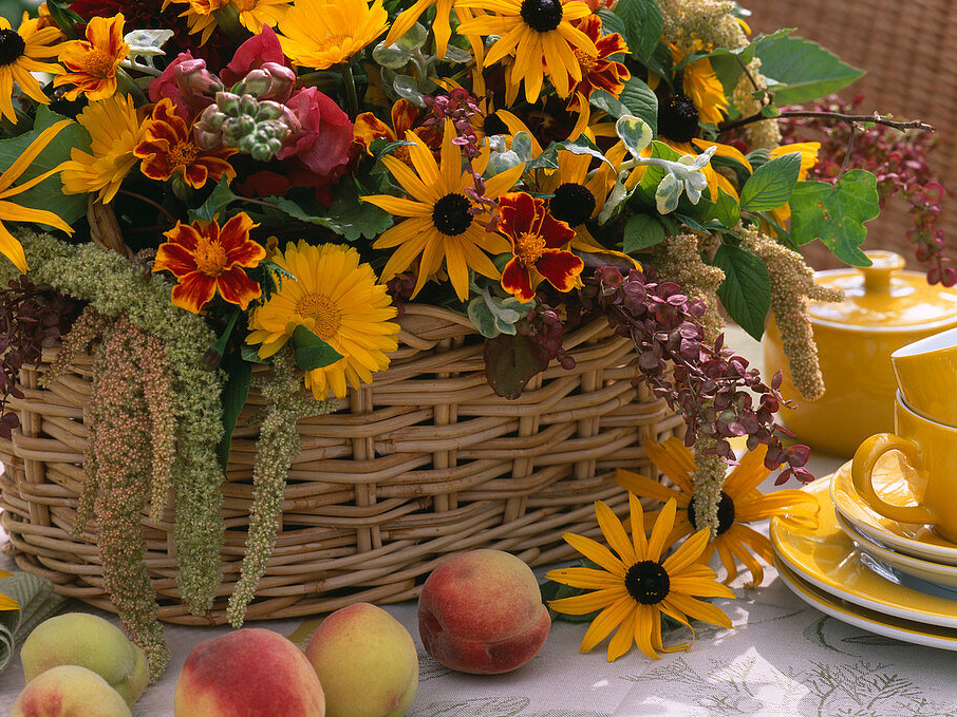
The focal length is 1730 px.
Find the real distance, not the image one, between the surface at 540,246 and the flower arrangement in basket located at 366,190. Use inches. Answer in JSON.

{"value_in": 3.8}

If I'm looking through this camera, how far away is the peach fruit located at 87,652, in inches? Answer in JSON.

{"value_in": 31.6}

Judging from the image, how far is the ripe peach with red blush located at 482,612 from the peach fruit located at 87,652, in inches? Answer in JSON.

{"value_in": 7.4}

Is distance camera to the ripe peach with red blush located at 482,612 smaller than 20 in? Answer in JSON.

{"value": false}

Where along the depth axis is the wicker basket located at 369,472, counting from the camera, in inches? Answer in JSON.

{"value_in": 34.6}

